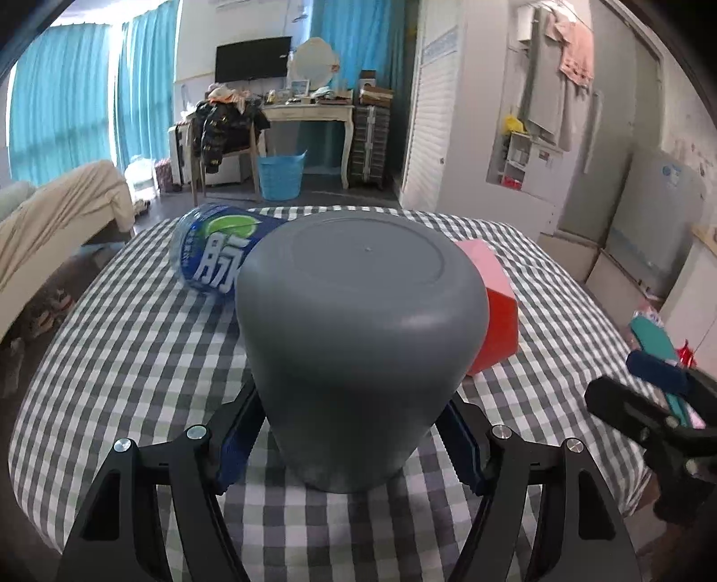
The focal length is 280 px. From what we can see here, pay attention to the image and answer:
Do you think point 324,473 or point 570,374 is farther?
point 570,374

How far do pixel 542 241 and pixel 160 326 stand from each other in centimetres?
157.0

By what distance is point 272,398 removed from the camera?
0.066 meters

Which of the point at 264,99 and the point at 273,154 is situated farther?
the point at 273,154

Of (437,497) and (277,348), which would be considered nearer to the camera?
(277,348)

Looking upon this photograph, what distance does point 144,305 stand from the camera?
0.599 feet

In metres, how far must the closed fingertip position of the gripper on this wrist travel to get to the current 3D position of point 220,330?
0.099

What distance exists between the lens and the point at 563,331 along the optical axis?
0.199m

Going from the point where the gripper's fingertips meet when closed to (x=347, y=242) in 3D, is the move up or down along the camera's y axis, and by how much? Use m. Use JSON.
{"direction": "up", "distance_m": 0.051}

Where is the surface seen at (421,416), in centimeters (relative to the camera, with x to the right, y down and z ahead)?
(1.9, 2.8, 6.5)

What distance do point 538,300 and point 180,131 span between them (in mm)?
2682

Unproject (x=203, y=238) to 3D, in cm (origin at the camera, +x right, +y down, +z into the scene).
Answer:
(-9.1, -4.3, 15.3)

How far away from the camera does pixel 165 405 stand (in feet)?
0.408

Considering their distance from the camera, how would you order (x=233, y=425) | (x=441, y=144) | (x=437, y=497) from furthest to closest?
1. (x=441, y=144)
2. (x=437, y=497)
3. (x=233, y=425)

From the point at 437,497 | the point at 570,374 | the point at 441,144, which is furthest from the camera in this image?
the point at 441,144

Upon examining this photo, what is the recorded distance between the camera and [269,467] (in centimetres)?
11.0

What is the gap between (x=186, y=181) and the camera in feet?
6.742

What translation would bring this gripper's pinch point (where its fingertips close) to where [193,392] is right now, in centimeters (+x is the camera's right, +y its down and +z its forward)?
(-8.8, 1.4, 0.4)

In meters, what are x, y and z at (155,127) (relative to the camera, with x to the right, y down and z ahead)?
(-2.126, -1.981, 1.985)

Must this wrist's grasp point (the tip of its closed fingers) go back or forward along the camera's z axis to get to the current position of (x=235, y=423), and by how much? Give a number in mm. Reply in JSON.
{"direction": "back", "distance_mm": 54}

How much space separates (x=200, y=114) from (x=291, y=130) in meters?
1.095

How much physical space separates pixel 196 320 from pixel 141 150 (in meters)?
3.486

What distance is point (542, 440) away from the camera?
0.396 feet

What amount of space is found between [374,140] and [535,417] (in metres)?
2.180

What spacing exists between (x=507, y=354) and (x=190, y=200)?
235.3 centimetres

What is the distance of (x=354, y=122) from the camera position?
69.56 inches

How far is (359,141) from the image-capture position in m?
1.865
